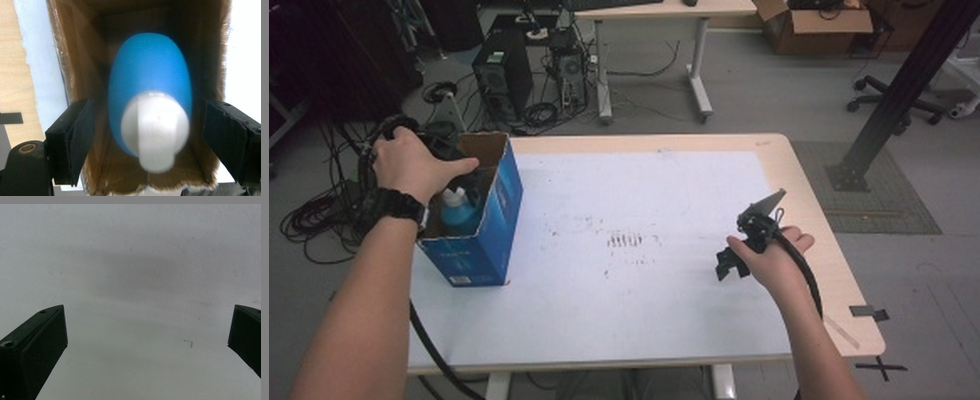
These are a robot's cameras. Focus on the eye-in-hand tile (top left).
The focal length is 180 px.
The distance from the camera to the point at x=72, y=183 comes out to 7.1 cm.
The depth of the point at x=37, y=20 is 26.2 cm.
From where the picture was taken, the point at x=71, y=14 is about 12.1 cm away.
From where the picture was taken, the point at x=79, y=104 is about 9.0 cm away.
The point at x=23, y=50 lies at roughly 28.2 cm from the camera.
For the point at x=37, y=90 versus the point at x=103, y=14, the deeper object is the point at x=37, y=90.
